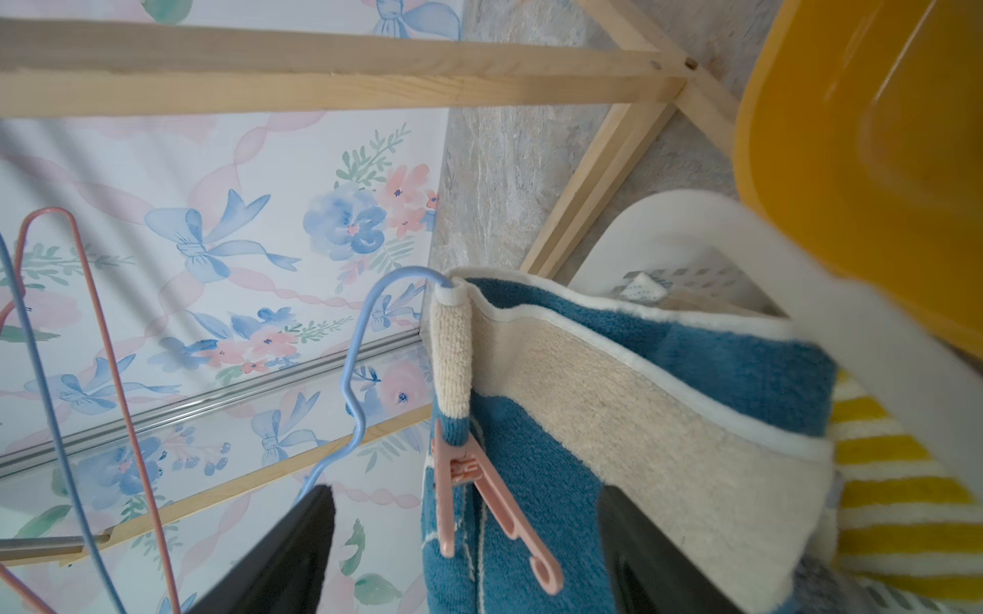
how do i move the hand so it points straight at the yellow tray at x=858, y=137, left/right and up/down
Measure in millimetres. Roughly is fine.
Right 156 millimeters, up 83 millimeters.
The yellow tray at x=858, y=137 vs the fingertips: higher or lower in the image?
Higher.
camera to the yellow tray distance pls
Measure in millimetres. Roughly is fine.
~139 millimeters.
